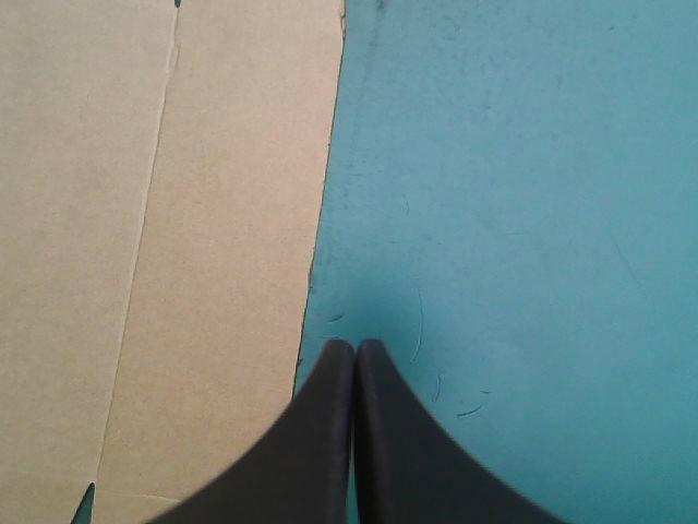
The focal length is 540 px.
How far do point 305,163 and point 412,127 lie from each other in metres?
0.065

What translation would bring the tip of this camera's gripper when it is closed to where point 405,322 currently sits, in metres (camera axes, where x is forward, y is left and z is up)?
(0.177, -0.031, -0.016)

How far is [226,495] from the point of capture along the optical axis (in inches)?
2.53

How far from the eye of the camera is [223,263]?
304 millimetres

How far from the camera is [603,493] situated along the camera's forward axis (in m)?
0.285

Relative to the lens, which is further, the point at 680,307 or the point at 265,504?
the point at 680,307

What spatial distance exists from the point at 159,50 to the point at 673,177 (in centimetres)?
30.2

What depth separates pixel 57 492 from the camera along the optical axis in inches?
11.43

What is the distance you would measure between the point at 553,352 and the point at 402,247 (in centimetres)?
9.9

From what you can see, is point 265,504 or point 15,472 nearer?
point 265,504

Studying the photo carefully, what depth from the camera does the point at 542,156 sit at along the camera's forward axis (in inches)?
12.09

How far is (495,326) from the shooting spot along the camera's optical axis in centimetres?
29.7

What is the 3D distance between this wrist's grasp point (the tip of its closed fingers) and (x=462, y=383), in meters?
0.189

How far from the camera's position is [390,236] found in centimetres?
30.5

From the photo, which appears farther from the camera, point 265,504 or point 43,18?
point 43,18

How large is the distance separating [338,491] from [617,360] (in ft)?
0.894

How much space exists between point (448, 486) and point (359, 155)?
256 mm

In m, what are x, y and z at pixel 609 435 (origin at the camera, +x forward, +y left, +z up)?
(0.289, -0.139, -0.105)

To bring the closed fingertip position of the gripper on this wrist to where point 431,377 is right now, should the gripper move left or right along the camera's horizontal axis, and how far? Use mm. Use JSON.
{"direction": "right", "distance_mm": 44}

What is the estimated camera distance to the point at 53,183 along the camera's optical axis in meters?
0.311

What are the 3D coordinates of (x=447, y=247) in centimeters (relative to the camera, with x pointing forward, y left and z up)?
(30.3, -5.6, -0.6)

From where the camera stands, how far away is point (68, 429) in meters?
0.294

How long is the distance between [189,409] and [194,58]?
200 mm

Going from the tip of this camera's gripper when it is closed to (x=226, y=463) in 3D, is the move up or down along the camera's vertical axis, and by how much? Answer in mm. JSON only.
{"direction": "down", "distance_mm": 89}

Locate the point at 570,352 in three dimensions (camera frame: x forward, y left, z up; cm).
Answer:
(29.4, -12.1, -6.3)
